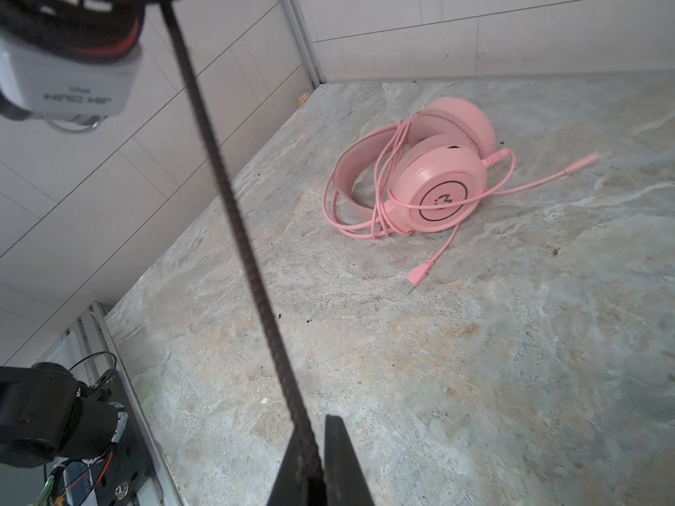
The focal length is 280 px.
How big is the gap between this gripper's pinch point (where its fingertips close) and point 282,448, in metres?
0.242

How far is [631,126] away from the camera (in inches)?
14.28

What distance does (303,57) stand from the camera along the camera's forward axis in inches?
29.39

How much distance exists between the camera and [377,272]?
0.366 m

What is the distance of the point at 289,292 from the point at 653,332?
1.174 ft

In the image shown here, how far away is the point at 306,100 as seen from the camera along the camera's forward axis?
0.724m

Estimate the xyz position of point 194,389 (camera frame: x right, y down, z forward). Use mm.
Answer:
(-193, 172, 361)

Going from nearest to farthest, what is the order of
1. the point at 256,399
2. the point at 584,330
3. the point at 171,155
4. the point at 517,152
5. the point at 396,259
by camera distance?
the point at 584,330 → the point at 256,399 → the point at 396,259 → the point at 517,152 → the point at 171,155

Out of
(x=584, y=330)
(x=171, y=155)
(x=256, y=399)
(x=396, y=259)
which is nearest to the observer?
(x=584, y=330)

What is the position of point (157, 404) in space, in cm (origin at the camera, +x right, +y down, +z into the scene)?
(-25.2, 19.8, 36.9)

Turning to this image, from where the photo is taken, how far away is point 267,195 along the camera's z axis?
1.829 ft

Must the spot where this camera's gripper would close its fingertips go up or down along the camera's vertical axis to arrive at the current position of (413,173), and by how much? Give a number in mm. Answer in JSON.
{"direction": "up", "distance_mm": 133}

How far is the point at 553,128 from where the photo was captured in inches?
15.75

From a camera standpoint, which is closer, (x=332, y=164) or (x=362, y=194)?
(x=362, y=194)

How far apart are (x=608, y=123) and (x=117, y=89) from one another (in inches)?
19.49

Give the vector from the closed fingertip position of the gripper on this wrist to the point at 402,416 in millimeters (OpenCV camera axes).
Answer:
(68, 89, 176)

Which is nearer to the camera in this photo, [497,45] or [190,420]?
[190,420]

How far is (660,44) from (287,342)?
580 millimetres

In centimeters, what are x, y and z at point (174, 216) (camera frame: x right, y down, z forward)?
(-37.5, -7.8, 63.2)

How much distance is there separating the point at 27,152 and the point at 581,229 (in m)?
0.776

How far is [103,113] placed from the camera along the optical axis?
5.47 inches

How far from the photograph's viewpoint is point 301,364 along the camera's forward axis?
33.0 cm

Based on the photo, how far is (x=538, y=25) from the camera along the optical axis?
1.499ft

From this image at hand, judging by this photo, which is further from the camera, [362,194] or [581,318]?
[362,194]

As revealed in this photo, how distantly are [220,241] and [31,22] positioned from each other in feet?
1.480

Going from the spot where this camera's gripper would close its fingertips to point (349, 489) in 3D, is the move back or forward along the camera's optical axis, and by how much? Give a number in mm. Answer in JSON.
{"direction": "back", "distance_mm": 29}

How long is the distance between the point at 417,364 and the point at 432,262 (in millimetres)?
113
